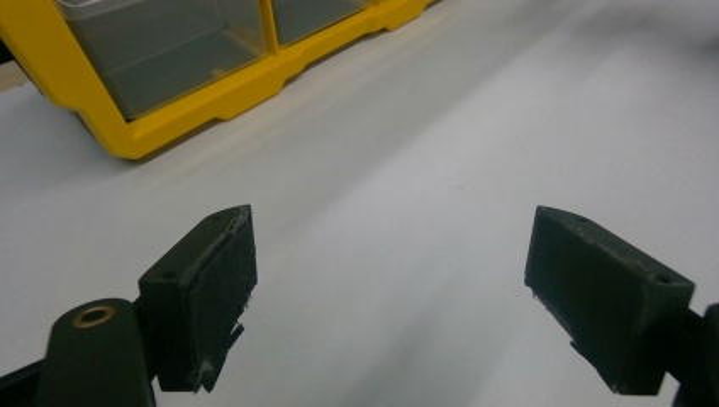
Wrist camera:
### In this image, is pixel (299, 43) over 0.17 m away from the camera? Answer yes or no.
Yes

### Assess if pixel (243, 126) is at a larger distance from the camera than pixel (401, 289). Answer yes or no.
Yes

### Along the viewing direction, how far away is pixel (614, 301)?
0.069 m

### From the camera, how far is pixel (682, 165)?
0.255 m

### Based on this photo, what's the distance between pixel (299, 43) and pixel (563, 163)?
0.223 m

